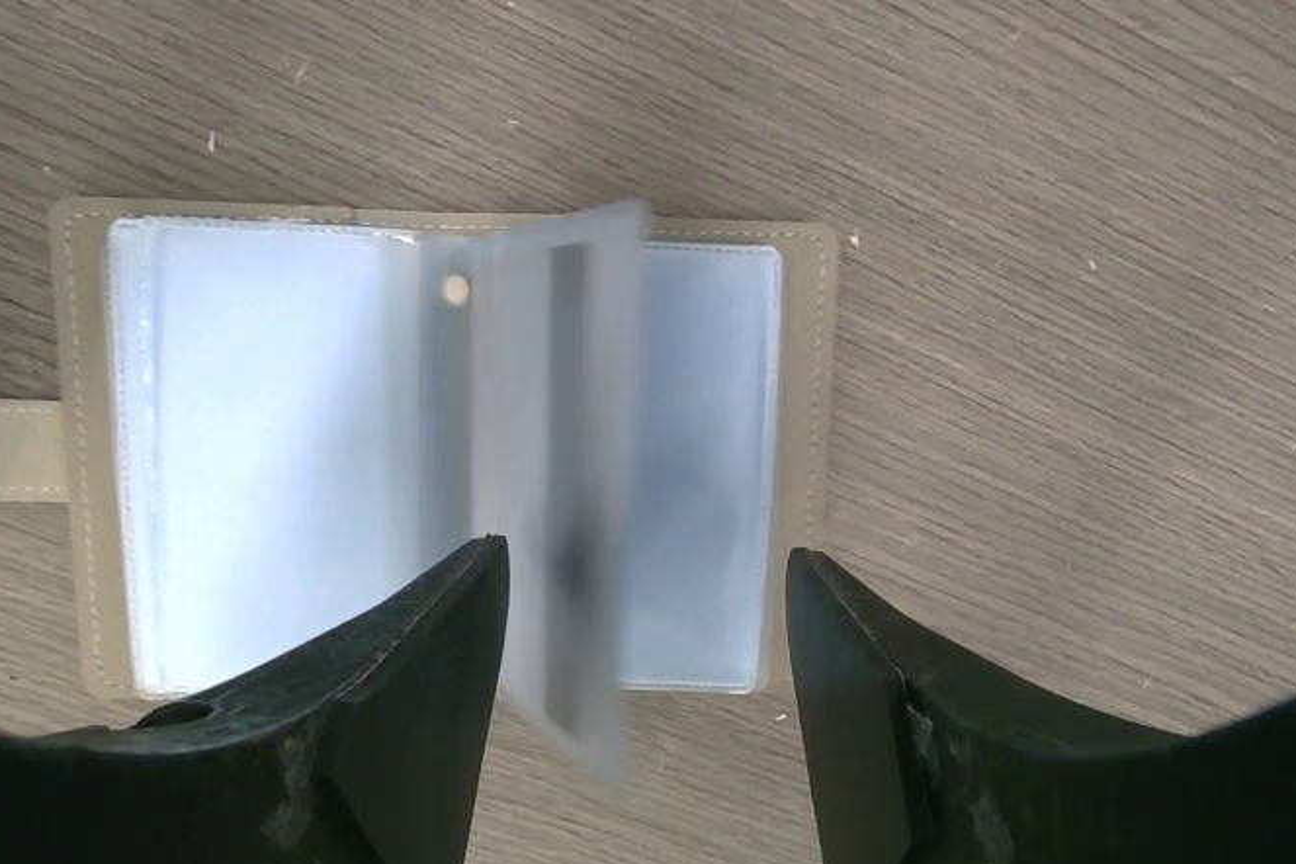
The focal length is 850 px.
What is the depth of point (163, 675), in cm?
18.2
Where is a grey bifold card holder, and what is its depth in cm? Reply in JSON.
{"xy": [372, 386], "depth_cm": 17.1}
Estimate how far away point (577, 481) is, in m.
0.176
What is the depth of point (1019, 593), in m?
0.202
